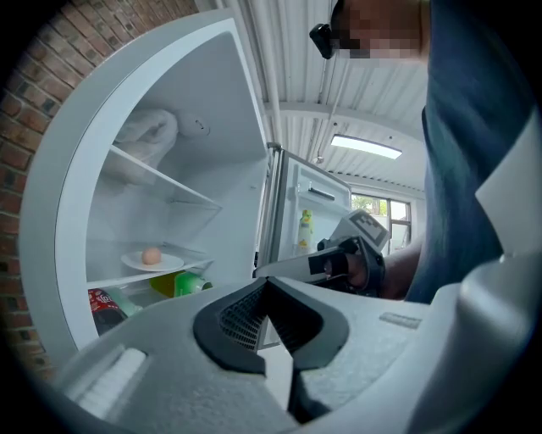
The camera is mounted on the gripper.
1. Quick one: depth of the plate near (172, 262)?
27 cm
2. Is pixel (328, 236) less than 80 cm away from where the picture was taken?
yes
3. How far is pixel (273, 117) from where the picture was taken?
134 cm
4. please estimate depth for pixel (249, 235)
44 cm
